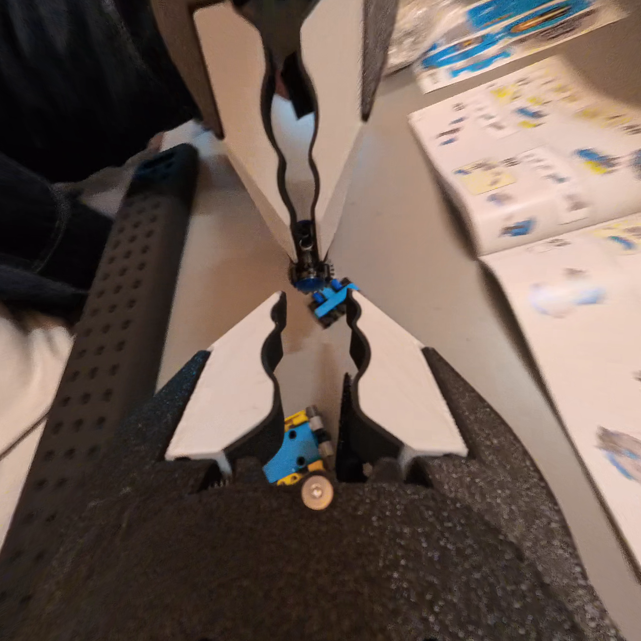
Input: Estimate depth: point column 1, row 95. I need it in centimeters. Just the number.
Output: 24.5
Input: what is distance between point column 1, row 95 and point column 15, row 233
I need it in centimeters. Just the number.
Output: 12.5
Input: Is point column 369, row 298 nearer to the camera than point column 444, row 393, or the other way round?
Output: point column 444, row 393
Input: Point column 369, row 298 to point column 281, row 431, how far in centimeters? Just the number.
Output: 15.1
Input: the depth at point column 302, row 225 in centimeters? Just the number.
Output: 14.0
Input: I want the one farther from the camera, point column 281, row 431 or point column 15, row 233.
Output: point column 15, row 233
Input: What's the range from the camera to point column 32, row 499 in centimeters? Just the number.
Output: 20.2
